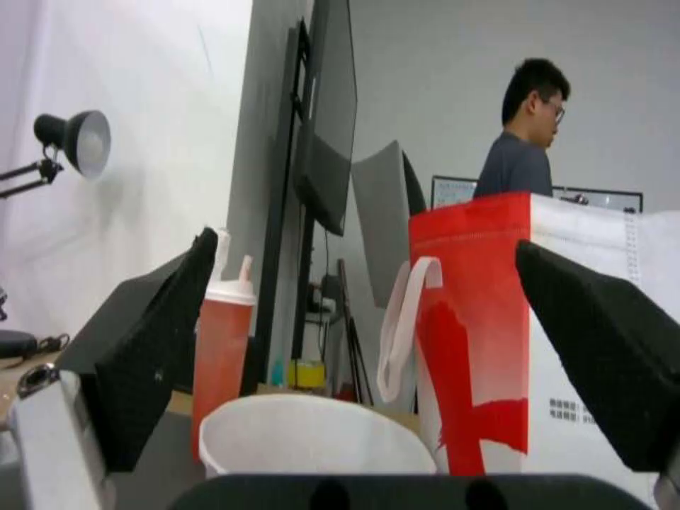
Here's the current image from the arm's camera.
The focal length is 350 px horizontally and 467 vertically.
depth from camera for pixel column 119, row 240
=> 955mm
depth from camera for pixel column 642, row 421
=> 74mm
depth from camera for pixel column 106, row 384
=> 71mm
